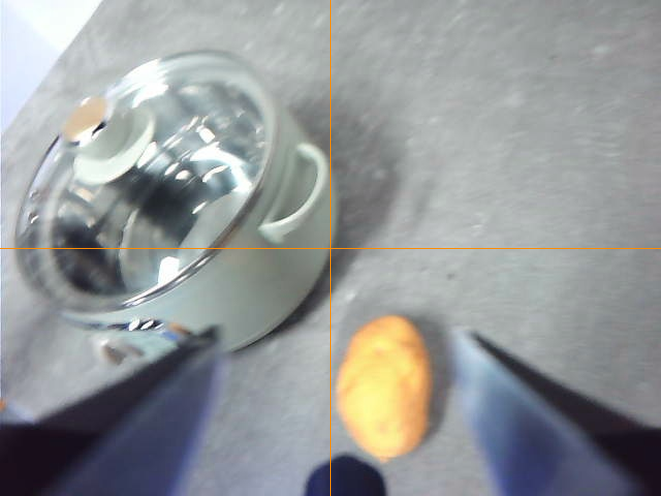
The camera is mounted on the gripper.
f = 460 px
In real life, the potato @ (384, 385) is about 9.6 cm long.
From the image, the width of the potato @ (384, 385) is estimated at 6.6 cm.
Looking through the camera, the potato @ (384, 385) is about 30.6 cm away.
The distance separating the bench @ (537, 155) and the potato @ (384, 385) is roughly 24.0 cm.
